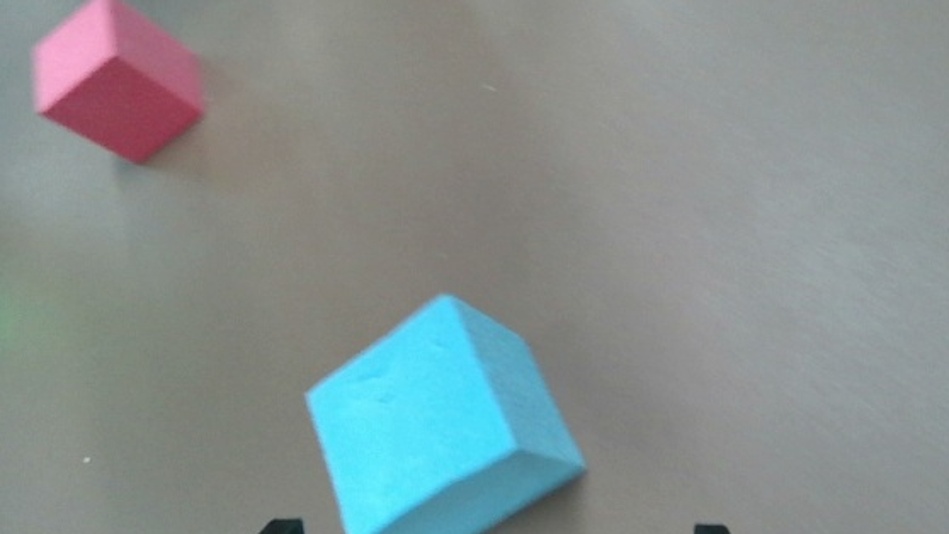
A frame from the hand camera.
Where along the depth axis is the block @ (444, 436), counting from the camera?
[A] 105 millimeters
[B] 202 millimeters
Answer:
[B]
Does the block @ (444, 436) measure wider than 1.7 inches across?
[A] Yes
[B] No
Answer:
[A]
